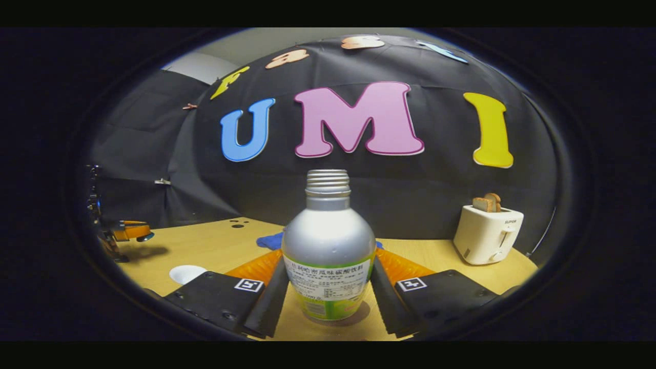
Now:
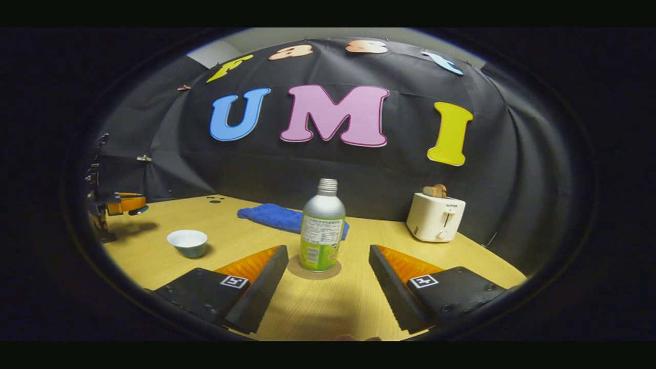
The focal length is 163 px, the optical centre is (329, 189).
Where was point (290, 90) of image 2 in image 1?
[296, 97]
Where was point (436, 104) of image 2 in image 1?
[466, 96]
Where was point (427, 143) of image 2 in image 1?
[470, 143]
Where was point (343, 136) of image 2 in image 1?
[370, 145]
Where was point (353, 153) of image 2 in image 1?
[386, 165]
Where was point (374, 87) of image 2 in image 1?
[391, 82]
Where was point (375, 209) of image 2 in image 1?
[418, 231]
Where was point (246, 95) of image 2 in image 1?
[251, 109]
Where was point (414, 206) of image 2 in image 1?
[464, 223]
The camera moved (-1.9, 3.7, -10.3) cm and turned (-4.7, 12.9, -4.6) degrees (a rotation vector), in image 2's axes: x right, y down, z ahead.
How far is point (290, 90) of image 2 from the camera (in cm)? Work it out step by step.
Match in image 1: (296, 97)
Lens distortion: too large to triangulate
Depth by eye ~ 50.0 cm
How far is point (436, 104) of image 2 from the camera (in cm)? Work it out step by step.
Match in image 1: (466, 96)
Lens distortion: too large to triangulate
Depth by eye ~ 42.3 cm
